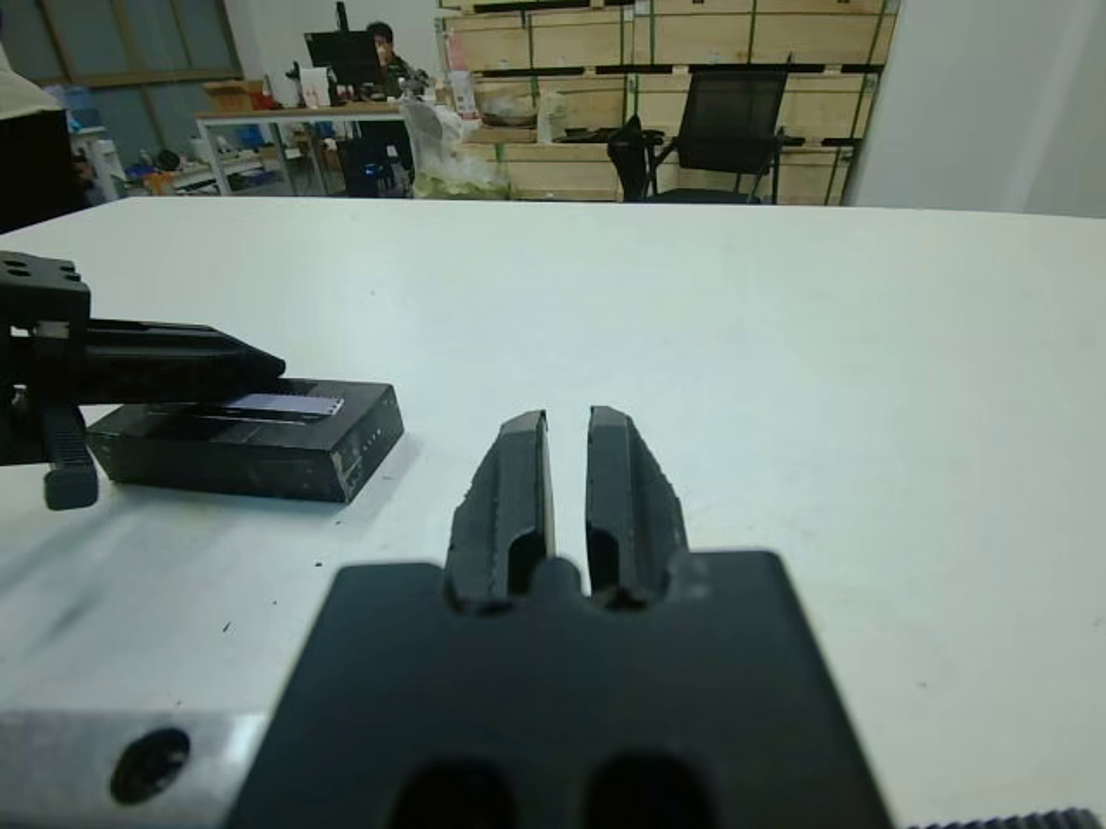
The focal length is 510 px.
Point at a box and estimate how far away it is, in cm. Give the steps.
Position in the image: (308, 439)
Edge pixels: (242, 493), (247, 396)
Size in the image = sqrt((247 - 242)^2 + (493 - 396)^2) = 97 px
Actual size: about 4.1 cm
Depth = focal length * actual size / size in the image = 510 * 4.1 / 97 = 21.6 cm
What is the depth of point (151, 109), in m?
3.675
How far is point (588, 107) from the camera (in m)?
2.520
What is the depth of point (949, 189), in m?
2.052
